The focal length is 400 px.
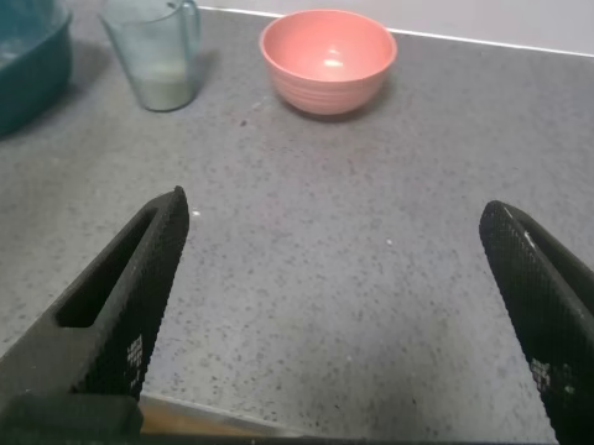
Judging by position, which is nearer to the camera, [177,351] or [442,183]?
[177,351]

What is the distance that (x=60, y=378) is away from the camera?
6.5cm

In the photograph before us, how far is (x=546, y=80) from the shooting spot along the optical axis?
0.528 m

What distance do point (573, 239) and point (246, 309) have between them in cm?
30.6

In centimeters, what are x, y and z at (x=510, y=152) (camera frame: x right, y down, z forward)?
(23.6, -7.7, 44.1)

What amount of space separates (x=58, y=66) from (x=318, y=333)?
0.419 m

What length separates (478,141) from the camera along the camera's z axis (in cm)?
45.1

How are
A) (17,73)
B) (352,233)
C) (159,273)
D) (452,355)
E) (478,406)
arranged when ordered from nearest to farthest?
1. (159,273)
2. (478,406)
3. (452,355)
4. (352,233)
5. (17,73)

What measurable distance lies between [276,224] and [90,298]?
0.293 meters

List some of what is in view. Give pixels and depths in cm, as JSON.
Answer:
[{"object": "cup", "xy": [155, 53], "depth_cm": 41.4}, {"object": "bowl", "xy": [328, 61], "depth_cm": 50.6}]

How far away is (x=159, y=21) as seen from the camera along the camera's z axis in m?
0.391

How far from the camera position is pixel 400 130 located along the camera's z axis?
1.514ft

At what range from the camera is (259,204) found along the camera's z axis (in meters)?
0.390

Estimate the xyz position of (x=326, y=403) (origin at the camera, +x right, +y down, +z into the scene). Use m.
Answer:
(0.020, 0.126, 0.277)

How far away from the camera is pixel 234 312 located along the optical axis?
320 mm

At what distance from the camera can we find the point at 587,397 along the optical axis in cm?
7.5

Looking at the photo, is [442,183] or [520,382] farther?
[442,183]

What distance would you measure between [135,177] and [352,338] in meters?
0.269
